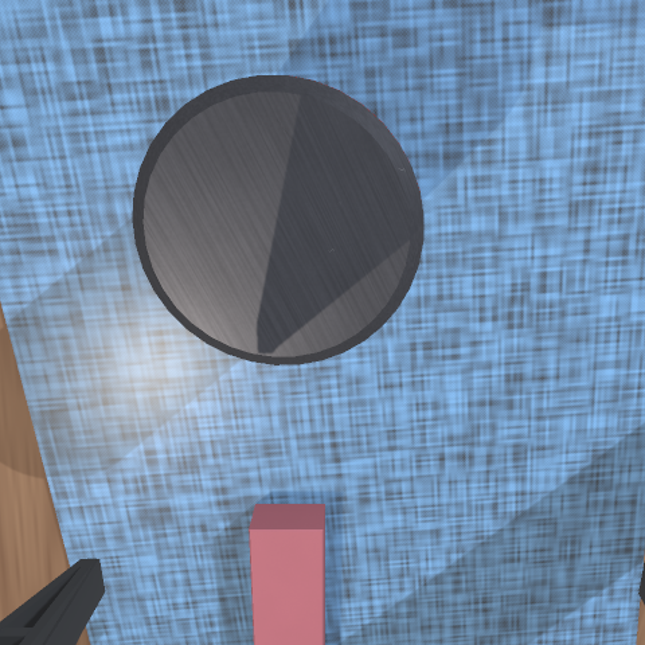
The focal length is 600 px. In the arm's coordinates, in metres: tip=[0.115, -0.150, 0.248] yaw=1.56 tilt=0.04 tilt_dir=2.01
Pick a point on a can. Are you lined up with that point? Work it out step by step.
Can: at (278, 219)
Spot straight below the gripper: (359, 316)
Error right in the picture: about -0.021 m
Error up in the picture: about 0.059 m
Picture right, in the arm's axes = (cos(yaw), sin(yaw)) = (cos(1.56), sin(1.56)) = (0.011, 1.000)
Picture up, in the arm's axes = (-sin(yaw), cos(yaw)) = (-1.000, 0.011)
Move = error right * picture right + error up * picture up = -0.021 * (0.011, 1.000) + 0.059 * (-1.000, 0.011) = (-0.059, -0.020) m
Target = tip + move = (0.115, -0.150) + (-0.059, -0.020) = (0.056, -0.170) m
Length of the move = sqrt((-0.059)^2 + (-0.020)^2) = 0.062 m
Lined up (within 0.02 m)? 0.062 >= 0.02, so no
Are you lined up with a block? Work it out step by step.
Block: at (288, 574)
Spot straight below the gripper: (359, 316)
Error right in the picture: about -0.035 m
Error up in the picture: about -0.122 m
Picture right, in the arm's axes = (cos(yaw), sin(yaw)) = (cos(1.56), sin(1.56)) = (0.011, 1.000)
Picture up, in the arm's axes = (-sin(yaw), cos(yaw)) = (-1.000, 0.011)
Move = error right * picture right + error up * picture up = -0.035 * (0.011, 1.000) + (-0.122) * (-1.000, 0.011) = (0.122, -0.036) m
Target = tip + move = (0.115, -0.150) + (0.122, -0.036) = (0.237, -0.186) m
Length of the move = sqrt(0.122^2 + (-0.036)^2) = 0.127 m
Lined up (within 0.02 m)? 0.127 >= 0.02, so no
